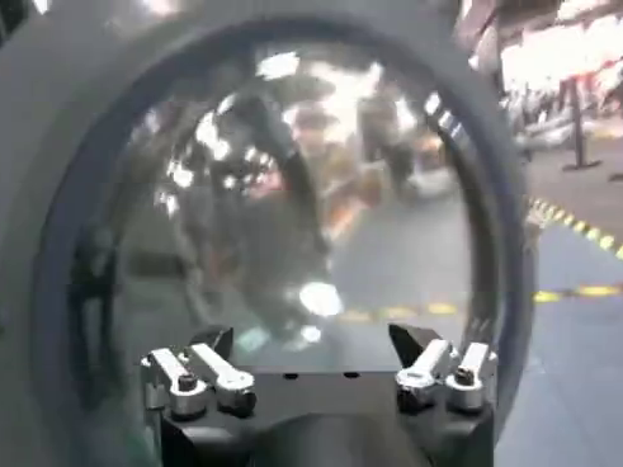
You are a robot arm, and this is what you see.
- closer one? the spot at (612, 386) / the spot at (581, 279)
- Closer: the spot at (612, 386)
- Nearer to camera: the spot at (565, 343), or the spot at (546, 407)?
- The spot at (546, 407), I think.
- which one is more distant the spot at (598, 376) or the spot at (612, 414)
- It would be the spot at (598, 376).
